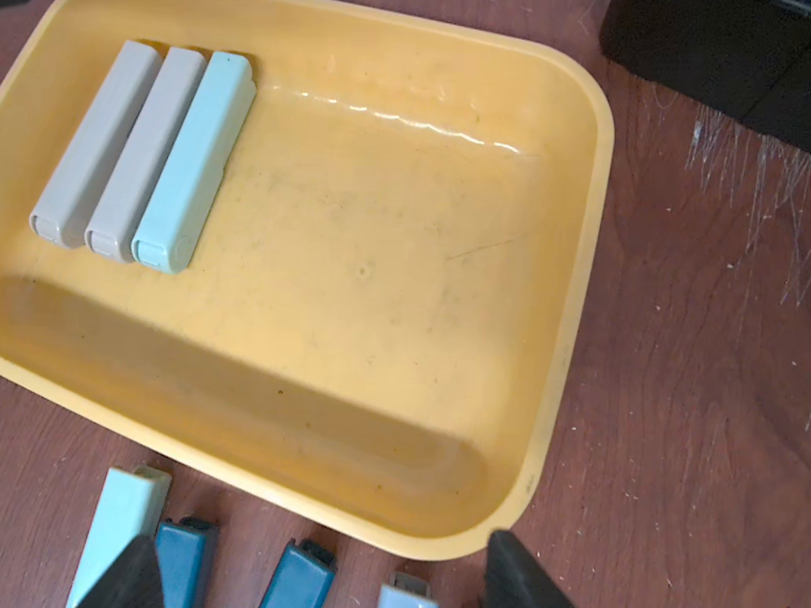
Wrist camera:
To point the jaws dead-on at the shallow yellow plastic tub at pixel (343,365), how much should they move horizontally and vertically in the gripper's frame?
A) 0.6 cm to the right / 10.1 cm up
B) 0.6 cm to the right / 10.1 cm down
B
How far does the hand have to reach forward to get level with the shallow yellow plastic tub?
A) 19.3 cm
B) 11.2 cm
A
